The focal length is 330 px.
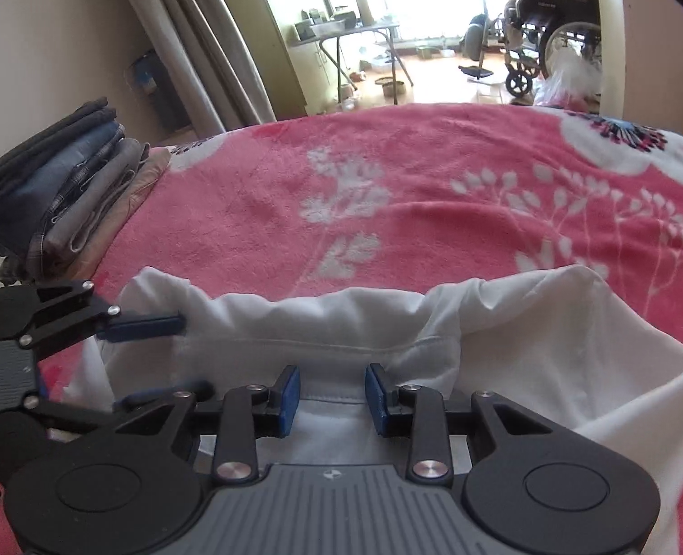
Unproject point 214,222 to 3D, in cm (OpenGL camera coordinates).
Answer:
(-11.8, 5.2, -29.7)

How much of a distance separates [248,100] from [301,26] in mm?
588

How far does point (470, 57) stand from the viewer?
144.8 centimetres

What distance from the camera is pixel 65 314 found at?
15.2 cm

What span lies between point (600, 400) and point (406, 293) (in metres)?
0.110

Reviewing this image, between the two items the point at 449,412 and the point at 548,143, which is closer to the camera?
the point at 449,412

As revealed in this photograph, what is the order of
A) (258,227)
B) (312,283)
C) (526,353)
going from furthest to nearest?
(258,227)
(312,283)
(526,353)

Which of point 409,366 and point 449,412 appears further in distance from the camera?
point 409,366

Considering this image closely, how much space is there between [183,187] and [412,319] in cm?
35.3

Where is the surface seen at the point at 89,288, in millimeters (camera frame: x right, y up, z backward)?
(-158, -5, -169)

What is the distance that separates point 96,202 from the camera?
12.82 inches

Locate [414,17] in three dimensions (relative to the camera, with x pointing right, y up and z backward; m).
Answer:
(0.587, 2.049, -2.025)

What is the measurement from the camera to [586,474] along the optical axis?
0.149 ft

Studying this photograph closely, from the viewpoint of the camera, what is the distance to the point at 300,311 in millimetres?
151

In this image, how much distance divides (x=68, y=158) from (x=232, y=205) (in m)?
0.236

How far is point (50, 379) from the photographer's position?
0.230 m

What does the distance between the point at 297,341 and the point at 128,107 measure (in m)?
1.439

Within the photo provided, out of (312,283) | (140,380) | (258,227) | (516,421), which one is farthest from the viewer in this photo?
(258,227)

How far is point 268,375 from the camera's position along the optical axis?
0.481 feet

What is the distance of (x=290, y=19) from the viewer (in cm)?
137.0

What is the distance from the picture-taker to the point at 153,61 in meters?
0.952

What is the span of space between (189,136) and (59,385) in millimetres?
1238
